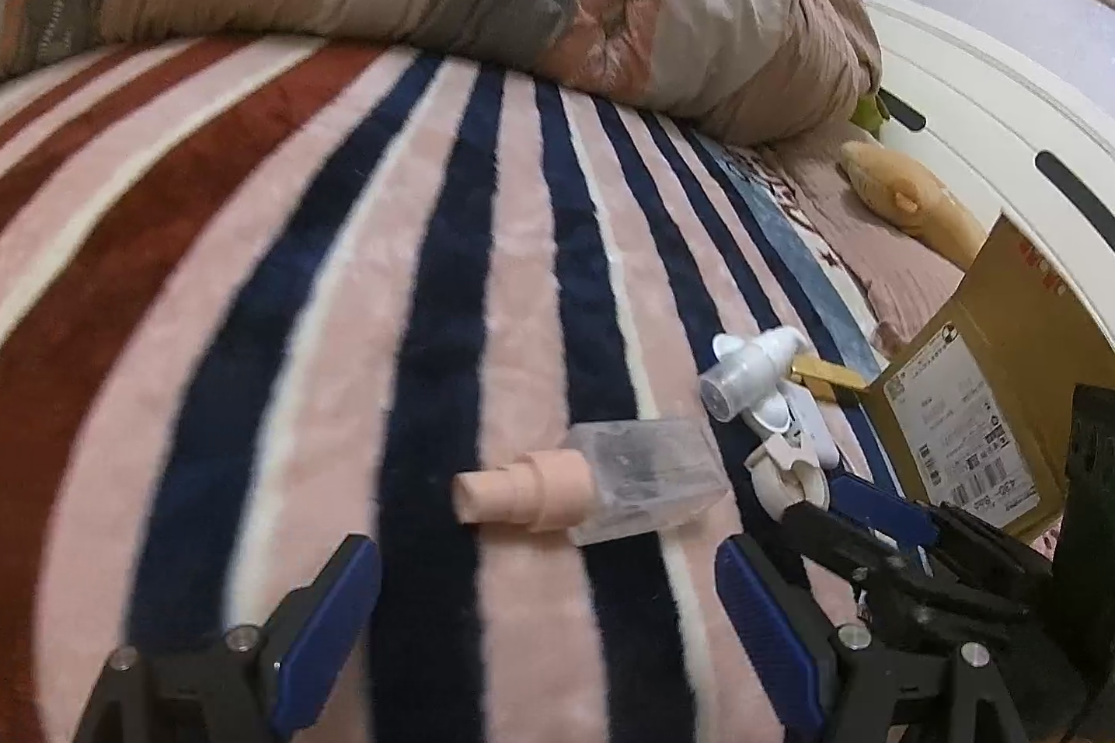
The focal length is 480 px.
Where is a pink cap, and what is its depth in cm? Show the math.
Pixel: (544, 491)
Edge pixels: (453, 498), (593, 486)
Apparent size = √((593 − 453)² + (498 − 486)²) = 141 px
True size ≈ 4.1 cm
Depth = focal length × true size ÷ apparent size = 480 × 4.1 ÷ 141 = 14.0 cm
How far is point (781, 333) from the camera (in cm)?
21.1
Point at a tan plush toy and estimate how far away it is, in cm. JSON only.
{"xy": [902, 193], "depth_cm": 39.9}
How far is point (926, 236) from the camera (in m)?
0.425
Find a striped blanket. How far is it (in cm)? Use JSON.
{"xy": [242, 294], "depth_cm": 15.2}
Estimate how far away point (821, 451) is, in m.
0.214
